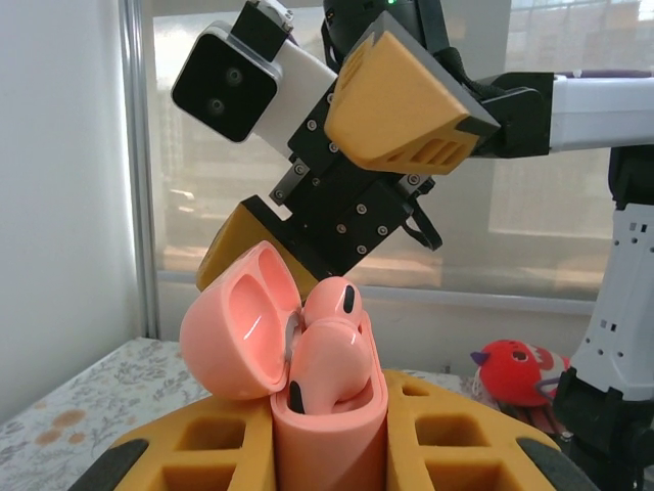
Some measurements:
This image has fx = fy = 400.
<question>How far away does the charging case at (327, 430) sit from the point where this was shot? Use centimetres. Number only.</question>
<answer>6.6</answer>
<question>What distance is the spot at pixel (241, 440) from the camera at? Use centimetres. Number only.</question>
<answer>7.0</answer>
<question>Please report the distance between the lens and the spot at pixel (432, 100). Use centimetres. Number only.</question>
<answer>11.3</answer>
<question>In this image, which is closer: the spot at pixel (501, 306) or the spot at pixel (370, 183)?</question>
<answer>spot at pixel (370, 183)</answer>
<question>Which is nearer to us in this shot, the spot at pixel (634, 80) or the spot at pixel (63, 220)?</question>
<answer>spot at pixel (634, 80)</answer>
